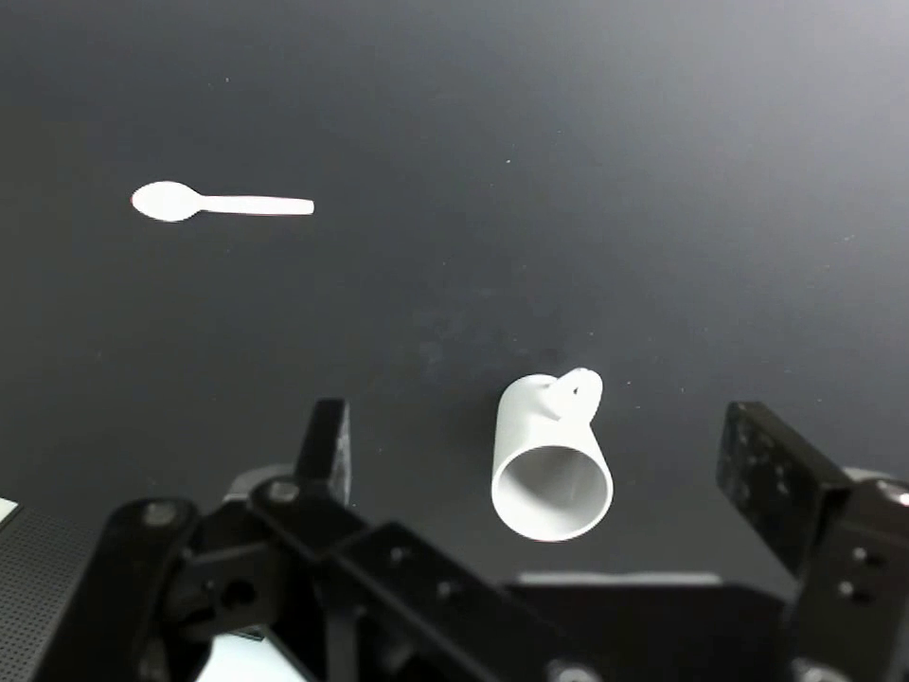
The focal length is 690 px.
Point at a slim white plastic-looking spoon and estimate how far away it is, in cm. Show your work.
Location: (167, 200)
Edges: (132, 201), (311, 201)
Apparent size = 311 - 132 = 179 px
True size ≈ 15.2 cm
Distance = focal length · true size / apparent size = 690 · 15.2 / 179 = 58.6 cm
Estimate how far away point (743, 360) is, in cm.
58.2
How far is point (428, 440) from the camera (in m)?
0.65
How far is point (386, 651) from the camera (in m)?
0.10
